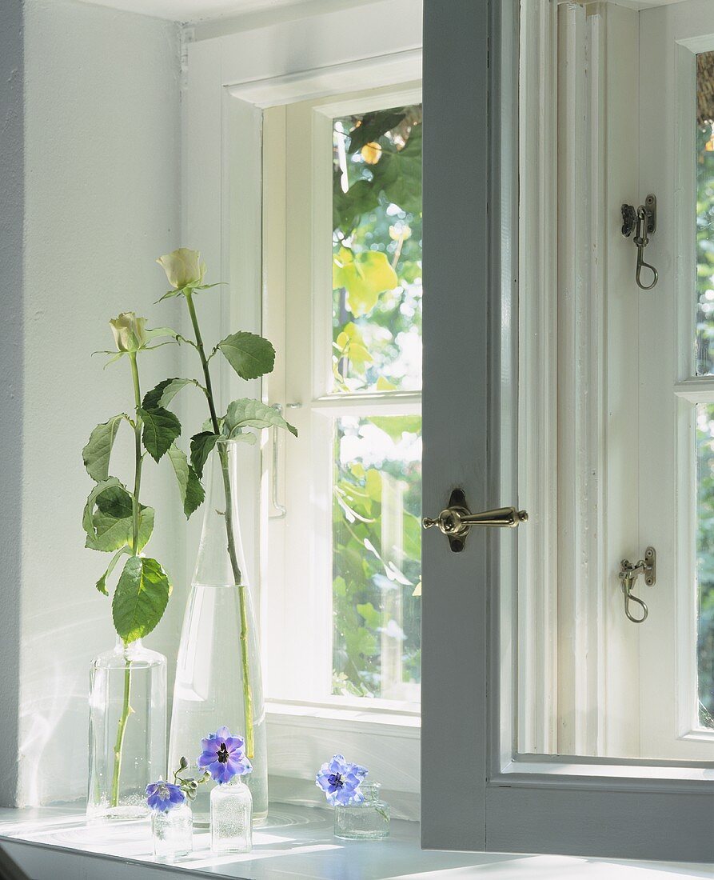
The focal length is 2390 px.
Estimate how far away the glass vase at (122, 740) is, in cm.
252.0
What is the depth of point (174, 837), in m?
2.407
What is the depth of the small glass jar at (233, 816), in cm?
241.2
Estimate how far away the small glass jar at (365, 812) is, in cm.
247.3
